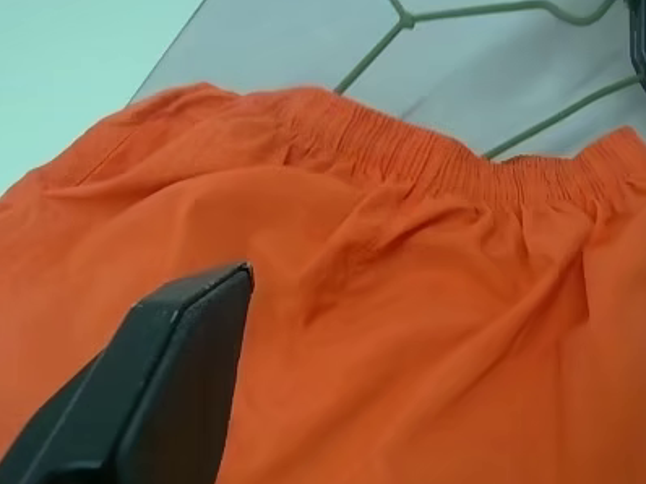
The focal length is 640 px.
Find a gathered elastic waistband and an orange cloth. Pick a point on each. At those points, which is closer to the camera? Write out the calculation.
Gathered elastic waistband: at (382, 145), depth ≈ 32.9 cm
Orange cloth: at (469, 423), depth ≈ 24.5 cm
Compare the depths: 24.5 < 32.9
Closer to the camera: orange cloth
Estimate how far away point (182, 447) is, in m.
0.073
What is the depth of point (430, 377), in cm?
25.4
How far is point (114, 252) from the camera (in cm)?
30.3
